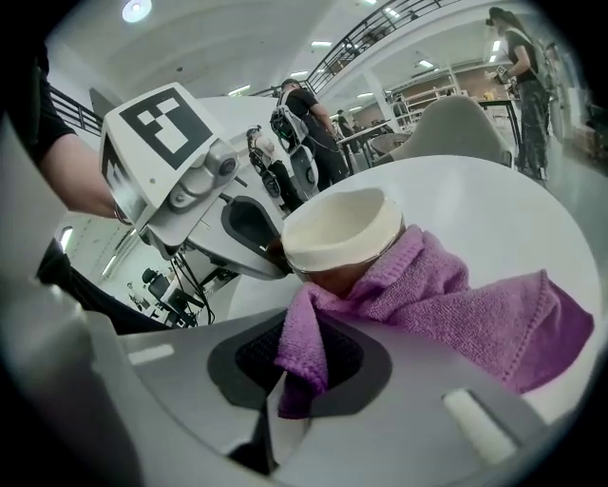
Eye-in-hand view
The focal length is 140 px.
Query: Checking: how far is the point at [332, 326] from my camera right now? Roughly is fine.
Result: That's 75 mm.
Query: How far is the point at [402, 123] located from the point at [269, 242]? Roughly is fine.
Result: Somewhere around 5310 mm.
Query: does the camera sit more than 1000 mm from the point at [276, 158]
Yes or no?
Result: yes
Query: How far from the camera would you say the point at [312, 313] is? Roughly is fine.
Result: About 91 mm.
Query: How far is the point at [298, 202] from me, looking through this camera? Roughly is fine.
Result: The depth is 2748 mm.
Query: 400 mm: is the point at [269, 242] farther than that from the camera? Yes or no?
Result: no
